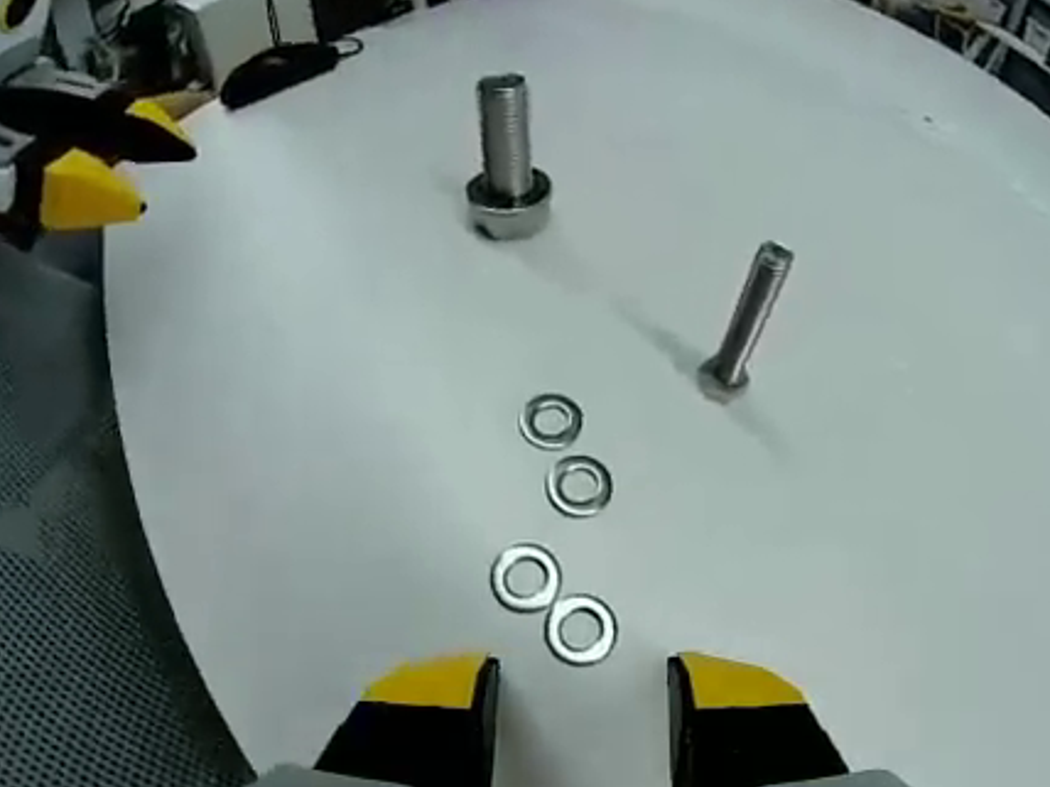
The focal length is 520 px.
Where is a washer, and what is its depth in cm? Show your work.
Position in the image: (567, 606)
Edge pixels: (545, 631), (616, 631)
Size in pixels = 616 − 545 = 71 px
Actual size ≈ 1.9 cm
Distance = focal length × actual size ÷ size in pixels = 520 × 1.9 ÷ 71 = 13.9 cm
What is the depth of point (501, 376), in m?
0.174
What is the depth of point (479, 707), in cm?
8.4
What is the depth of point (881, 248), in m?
0.212
